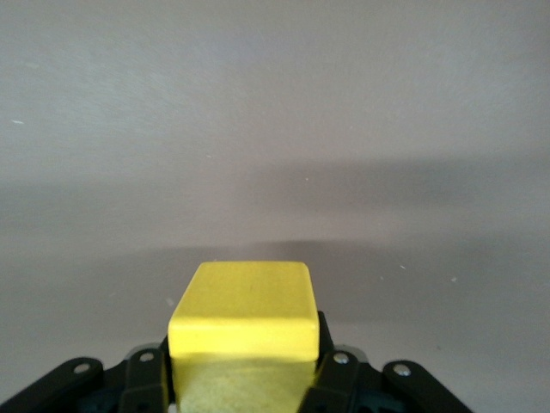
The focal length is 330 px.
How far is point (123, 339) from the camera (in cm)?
23.4
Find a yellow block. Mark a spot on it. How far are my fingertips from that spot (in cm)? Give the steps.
Where the fingertips would meet: at (255, 329), depth ≈ 16.4 cm
Yellow block: at (243, 327), depth ≈ 11.1 cm
Ahead = object depth - fingertip depth = 11.1 - 16.4 = -5.3 cm
Right of the fingertips ≈ 0.0 cm
Down from the fingertips ≈ -2.0 cm
Total distance = sqrt(ahead^2 + right^2 + down^2) = sqrt((-5.3)^2 + 0.0^2 + (-2.0)^2) = 5.7 cm
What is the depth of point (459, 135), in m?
0.20
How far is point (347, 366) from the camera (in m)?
0.11
